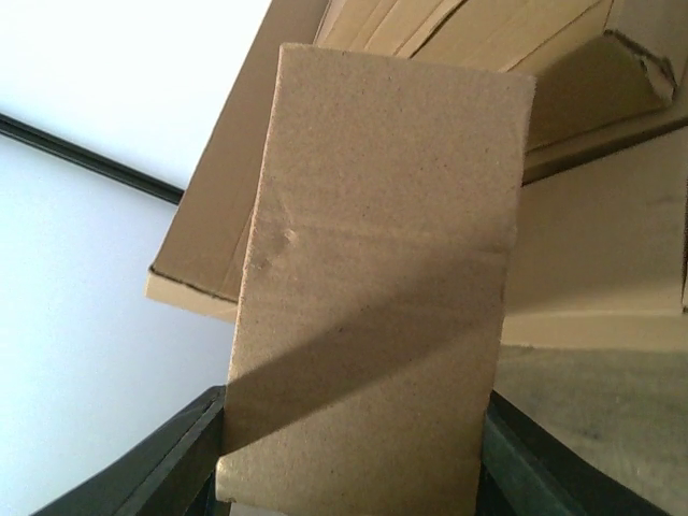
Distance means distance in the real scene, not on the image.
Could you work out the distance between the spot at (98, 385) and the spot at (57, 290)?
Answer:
Best guess: 188 millimeters.
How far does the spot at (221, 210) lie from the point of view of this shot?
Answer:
Around 276 millimeters.
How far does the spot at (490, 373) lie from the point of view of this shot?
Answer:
The camera is 77 millimeters from the spot at (490, 373).
